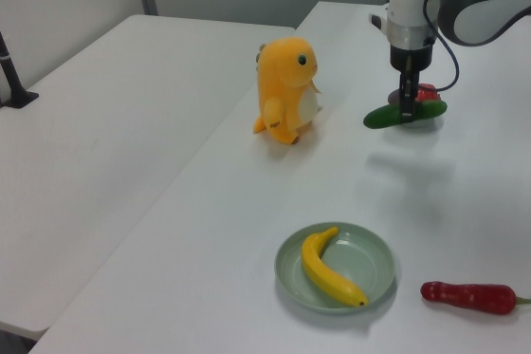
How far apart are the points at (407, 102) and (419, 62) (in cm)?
7.9
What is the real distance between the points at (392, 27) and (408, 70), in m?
0.09
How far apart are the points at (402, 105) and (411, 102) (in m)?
0.02
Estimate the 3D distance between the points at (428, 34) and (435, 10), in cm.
4.1
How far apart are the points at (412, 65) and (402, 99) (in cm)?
6.2
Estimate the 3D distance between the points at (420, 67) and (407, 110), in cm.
8.9
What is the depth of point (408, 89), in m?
1.04
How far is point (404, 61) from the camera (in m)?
1.02
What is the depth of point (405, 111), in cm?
108.3
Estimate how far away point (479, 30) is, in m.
0.85
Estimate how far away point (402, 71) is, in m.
1.04
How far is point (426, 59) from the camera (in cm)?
102.3
